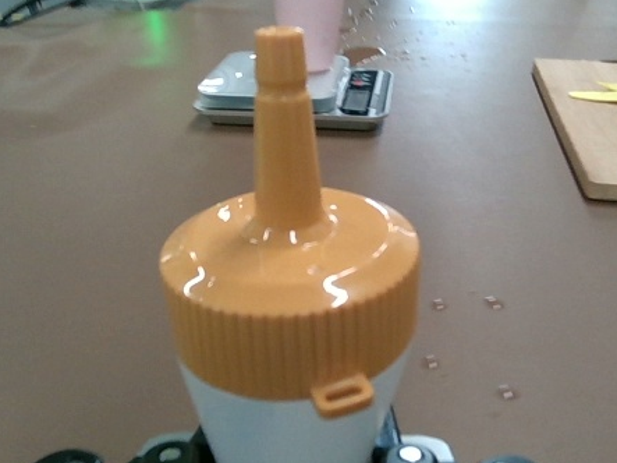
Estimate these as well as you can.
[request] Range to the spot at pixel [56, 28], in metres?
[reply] 0.92 m
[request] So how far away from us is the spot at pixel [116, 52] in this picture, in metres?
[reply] 0.80 m
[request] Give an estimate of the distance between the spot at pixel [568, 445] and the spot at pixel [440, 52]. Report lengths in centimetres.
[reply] 63 cm
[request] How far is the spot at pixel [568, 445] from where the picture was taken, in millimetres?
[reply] 253 mm
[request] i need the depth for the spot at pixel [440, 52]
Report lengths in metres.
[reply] 0.77 m
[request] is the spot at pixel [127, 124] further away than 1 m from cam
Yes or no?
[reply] no
